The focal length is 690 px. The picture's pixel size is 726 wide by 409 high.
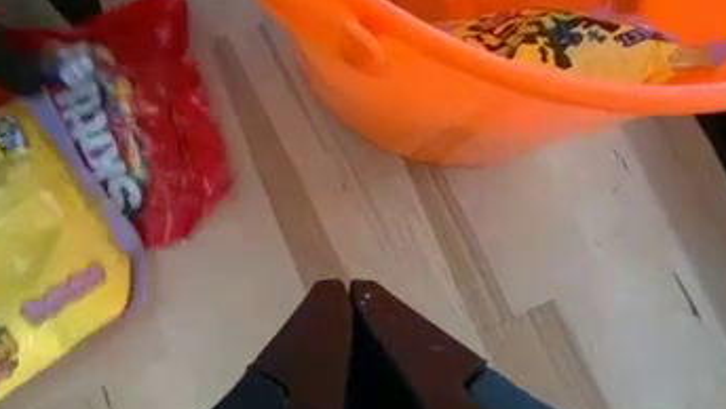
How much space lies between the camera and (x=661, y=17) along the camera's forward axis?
0.21m

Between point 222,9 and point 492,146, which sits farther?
point 222,9

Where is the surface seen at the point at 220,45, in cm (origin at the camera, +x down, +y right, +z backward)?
(-5.2, -4.7, -21.9)

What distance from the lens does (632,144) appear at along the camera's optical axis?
0.758 ft

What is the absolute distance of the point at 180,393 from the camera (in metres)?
0.20

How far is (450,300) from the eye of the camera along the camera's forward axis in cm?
21.5

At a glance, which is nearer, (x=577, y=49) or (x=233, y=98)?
(x=577, y=49)

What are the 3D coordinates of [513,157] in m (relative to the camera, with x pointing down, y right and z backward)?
(-0.015, 0.046, -0.221)

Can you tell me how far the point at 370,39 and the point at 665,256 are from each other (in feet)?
0.52

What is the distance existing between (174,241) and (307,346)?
0.14m

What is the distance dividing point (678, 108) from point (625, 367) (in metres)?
0.13

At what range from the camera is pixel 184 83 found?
20.6 centimetres

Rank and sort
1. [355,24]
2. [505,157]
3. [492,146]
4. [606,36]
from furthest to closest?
[505,157] → [492,146] → [606,36] → [355,24]

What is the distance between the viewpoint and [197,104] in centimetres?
20.7

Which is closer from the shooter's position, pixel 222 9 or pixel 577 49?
pixel 577 49

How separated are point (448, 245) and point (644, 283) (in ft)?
0.20

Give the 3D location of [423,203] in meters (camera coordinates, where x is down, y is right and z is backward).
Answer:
(0.000, 0.018, -0.219)

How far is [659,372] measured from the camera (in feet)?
0.72

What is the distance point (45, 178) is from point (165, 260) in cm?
4.3

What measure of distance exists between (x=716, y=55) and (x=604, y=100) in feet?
0.24

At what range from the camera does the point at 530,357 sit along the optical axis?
215mm

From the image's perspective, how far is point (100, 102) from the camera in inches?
7.86

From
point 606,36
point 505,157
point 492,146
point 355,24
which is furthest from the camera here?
point 505,157
